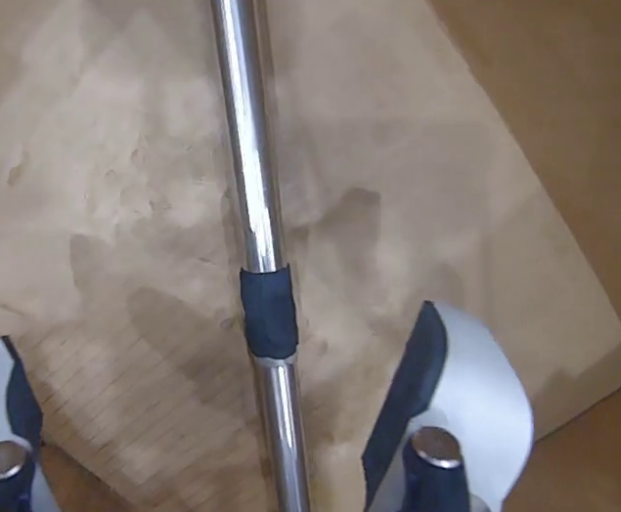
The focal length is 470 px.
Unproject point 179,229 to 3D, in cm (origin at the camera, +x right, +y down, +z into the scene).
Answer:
(-5.0, -0.8, 17.3)

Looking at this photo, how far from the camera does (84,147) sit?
16.0 centimetres

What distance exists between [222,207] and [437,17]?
9.6 centimetres

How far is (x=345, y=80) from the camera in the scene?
0.169m

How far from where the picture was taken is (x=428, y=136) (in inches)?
7.05

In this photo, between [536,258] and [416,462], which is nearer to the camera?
[416,462]

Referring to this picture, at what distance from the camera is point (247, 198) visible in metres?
0.161

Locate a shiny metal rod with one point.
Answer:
(251, 179)

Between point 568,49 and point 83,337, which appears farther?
point 83,337

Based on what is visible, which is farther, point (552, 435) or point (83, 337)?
point (552, 435)

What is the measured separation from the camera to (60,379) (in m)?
0.182

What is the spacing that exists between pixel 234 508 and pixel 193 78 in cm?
18.7

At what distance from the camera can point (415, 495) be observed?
7.4cm

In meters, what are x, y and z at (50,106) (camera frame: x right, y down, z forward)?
(-0.090, -0.051, 0.155)

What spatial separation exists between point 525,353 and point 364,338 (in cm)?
7.0

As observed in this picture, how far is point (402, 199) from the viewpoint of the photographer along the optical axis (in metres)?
0.184

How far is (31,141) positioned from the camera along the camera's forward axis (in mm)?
157

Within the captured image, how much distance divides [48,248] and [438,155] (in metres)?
0.149
